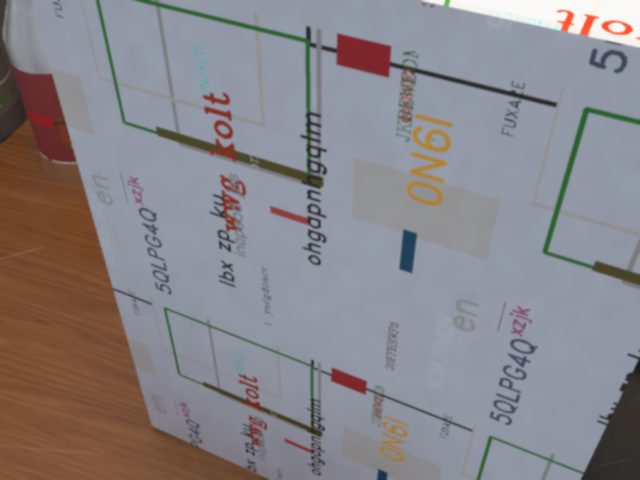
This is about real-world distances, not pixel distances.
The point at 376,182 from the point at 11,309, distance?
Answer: Roughly 0.252 m
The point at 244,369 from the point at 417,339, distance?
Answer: Roughly 0.073 m
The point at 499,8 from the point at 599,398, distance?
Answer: Roughly 0.101 m
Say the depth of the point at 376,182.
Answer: Roughly 0.170 m
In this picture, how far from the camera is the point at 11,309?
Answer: Roughly 0.360 m
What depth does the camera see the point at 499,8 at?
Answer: Roughly 0.133 m
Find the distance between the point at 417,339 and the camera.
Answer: Roughly 0.199 m
